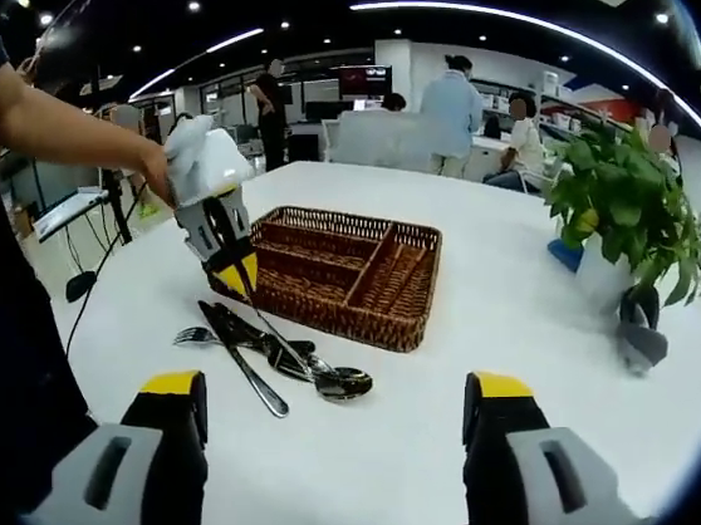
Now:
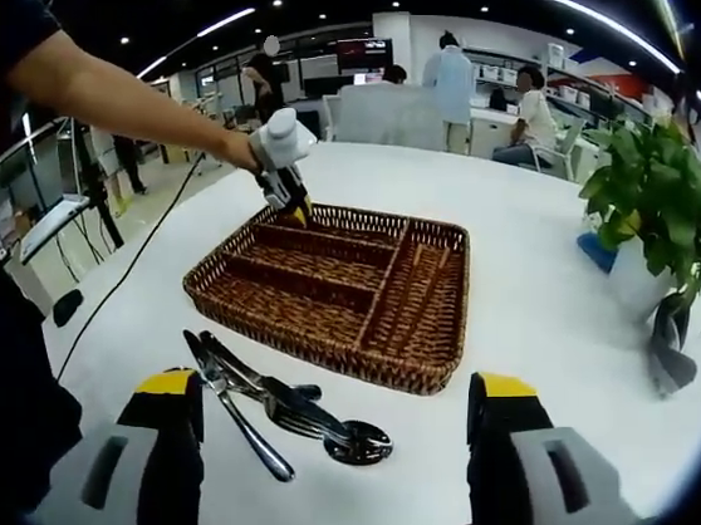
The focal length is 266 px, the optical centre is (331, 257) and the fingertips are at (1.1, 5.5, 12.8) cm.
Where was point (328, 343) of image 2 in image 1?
[322, 301]
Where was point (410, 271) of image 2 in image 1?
[391, 263]
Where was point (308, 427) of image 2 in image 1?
[303, 371]
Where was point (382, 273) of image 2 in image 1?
[367, 258]
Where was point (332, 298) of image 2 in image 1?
[326, 278]
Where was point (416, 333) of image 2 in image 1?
[394, 306]
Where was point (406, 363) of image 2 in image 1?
[383, 316]
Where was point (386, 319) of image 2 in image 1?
[370, 295]
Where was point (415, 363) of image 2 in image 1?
[390, 316]
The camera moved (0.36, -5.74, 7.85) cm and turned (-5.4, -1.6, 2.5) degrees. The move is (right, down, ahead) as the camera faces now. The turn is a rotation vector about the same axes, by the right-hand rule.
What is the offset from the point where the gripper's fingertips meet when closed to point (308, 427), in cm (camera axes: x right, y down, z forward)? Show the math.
Same point in image 1: (303, 371)
Lens distortion: too large to triangulate
Estimated depth ≈ 21.3 cm
Right of the camera ≈ -2.2 cm
Down from the camera ≈ 16.1 cm
Offset = (right, down, depth) − fingertips = (-2.2, 16.1, 21.3) − (1.1, 5.5, 12.8) = (-3.3, 10.6, 8.5) cm
Would closing now pinch that exact spot? no
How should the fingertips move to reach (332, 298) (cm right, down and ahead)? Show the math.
Same point in image 1: (326, 278)
Lens distortion: small
With the camera's turn undone = (326, 278) rotated by (5.4, 1.6, -2.5) degrees = (334, 253)
Shift in y = 253 − 298 = -45 px
Pixels from centre = 253 − 257 = -4 px
Depth = (focal length × move down − pixels from centre × move ahead) / shift = (266 × (-5.74) − (-4) × 7.85) / (-45) = (-1526.84 − (-31.4)) / (-45) = -1495.44 / (-45) = 33.2 cm
Right of the camera = (x − centre x) × depth / focal length = (332 − 331) × 33.2 / 266 = 0.1 cm
Down from the camera = (y − centre y) × depth / focal length = (298 − 257) × 33.2 / 266 = 5.1 cm
Offset = (right, down, depth) − fingertips = (0.1, 5.1, 33.2) − (1.1, 5.5, 12.8) = (-1.0, -0.4, 20.4) cm
Would closing now pinch that exact spot? no
